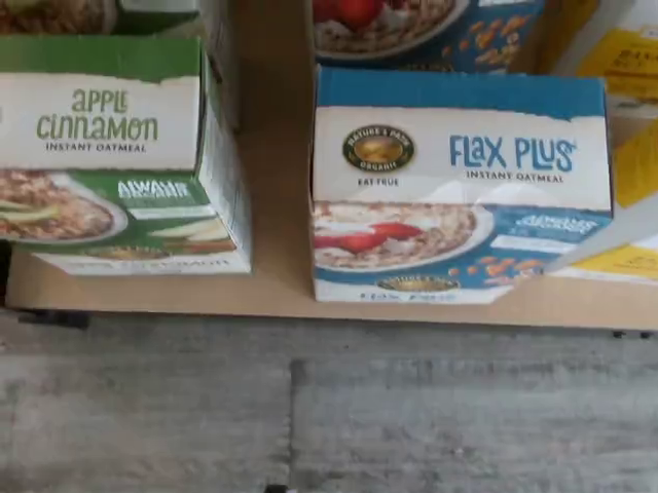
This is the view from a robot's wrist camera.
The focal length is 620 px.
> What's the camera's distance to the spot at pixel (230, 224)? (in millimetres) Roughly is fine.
About 341 mm
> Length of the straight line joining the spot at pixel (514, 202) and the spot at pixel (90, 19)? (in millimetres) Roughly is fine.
About 236 mm
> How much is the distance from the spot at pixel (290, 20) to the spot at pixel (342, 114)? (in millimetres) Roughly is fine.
About 264 mm
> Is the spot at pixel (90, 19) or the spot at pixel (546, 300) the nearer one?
The spot at pixel (90, 19)
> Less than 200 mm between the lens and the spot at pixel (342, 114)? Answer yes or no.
No
